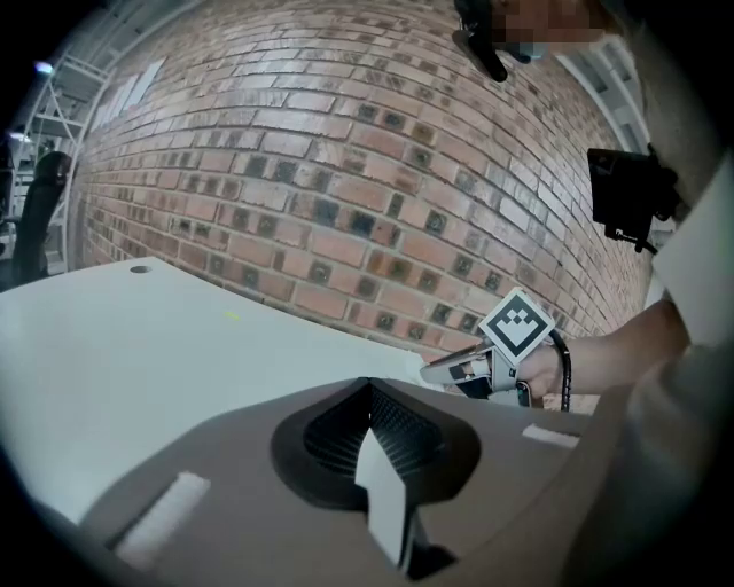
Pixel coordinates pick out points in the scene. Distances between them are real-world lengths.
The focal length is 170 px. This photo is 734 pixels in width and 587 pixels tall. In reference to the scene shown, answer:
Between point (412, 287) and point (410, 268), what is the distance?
0.132 feet

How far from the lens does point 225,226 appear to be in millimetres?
310

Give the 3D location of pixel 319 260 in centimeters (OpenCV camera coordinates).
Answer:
(-9.5, -6.8, 34.1)

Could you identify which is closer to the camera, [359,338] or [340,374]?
[340,374]

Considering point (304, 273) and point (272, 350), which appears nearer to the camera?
point (272, 350)

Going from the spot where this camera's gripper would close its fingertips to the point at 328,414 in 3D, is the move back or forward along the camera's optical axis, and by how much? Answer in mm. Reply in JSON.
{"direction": "back", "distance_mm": 48}

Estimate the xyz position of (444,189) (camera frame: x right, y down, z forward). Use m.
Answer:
(0.164, -0.219, 0.310)

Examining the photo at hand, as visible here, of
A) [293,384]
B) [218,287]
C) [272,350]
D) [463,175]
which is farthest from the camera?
[218,287]

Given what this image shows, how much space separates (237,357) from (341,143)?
1.368 ft

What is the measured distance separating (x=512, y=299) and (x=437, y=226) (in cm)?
22.5

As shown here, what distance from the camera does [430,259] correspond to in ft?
1.139

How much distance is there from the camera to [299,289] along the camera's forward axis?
354mm

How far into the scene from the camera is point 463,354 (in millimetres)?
216

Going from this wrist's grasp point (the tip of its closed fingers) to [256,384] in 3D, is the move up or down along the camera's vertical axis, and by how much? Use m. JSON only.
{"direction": "down", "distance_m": 0.054}

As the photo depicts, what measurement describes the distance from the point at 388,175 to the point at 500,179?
27.7 centimetres

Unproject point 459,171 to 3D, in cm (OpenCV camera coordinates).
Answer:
(20.2, -26.6, 29.9)

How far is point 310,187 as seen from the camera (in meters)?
0.302

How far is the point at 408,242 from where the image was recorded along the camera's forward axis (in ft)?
1.107

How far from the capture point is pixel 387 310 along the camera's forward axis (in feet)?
1.223

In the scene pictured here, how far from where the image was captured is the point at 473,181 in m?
0.305

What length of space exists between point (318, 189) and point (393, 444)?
383mm

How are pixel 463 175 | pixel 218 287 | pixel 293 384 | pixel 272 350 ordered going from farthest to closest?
pixel 218 287, pixel 463 175, pixel 272 350, pixel 293 384

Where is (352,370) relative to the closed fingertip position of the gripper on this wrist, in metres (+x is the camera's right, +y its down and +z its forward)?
(-0.029, 0.070, 0.153)

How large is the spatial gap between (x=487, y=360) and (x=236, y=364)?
0.315 m

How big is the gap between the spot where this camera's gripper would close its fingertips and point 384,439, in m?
0.042

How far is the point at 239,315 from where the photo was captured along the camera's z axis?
0.276m
